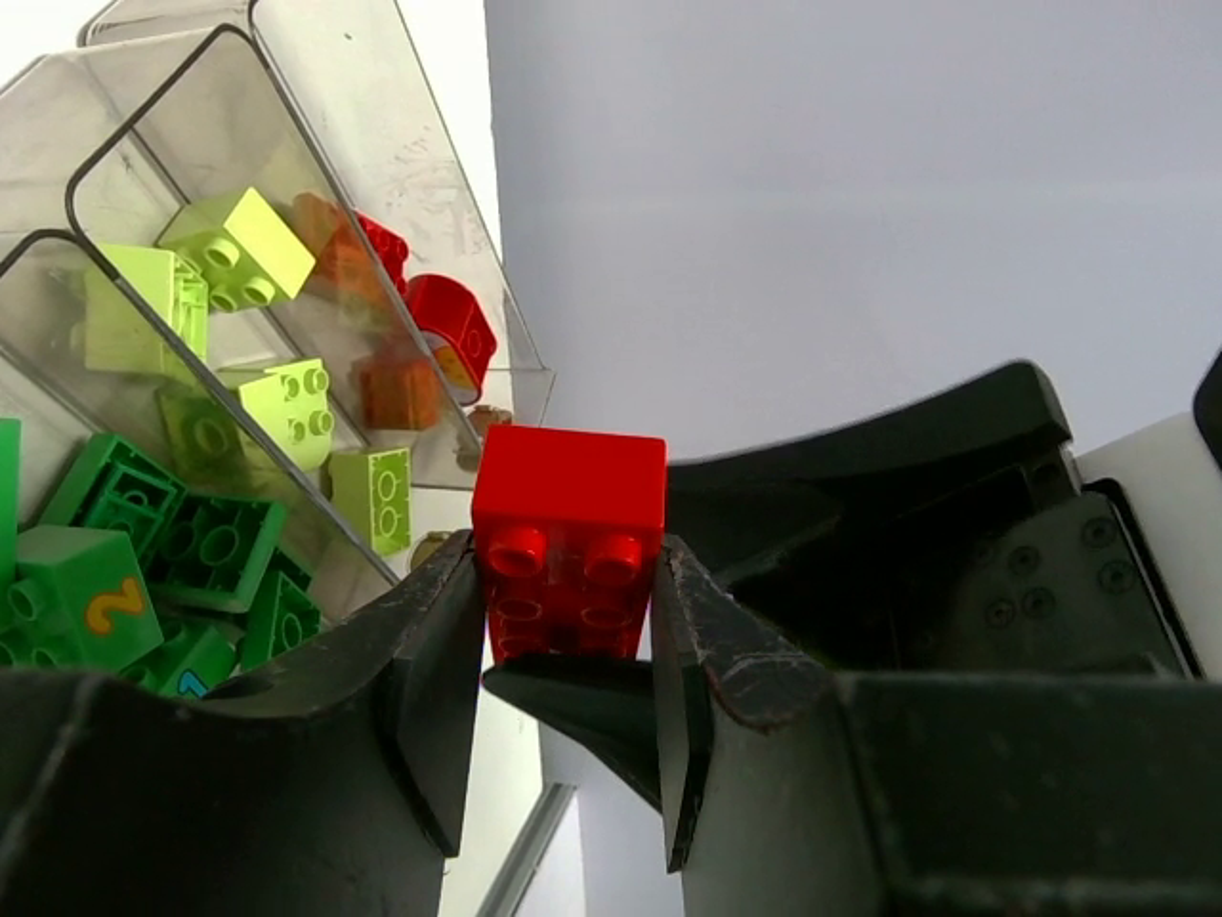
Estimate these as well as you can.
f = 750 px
**Question:** Width of the red lego at (569, 505) please.
**Answer:** 31 mm

**Question:** What's the camera depth reading for the red lego at (569, 505)?
**Answer:** 124 mm

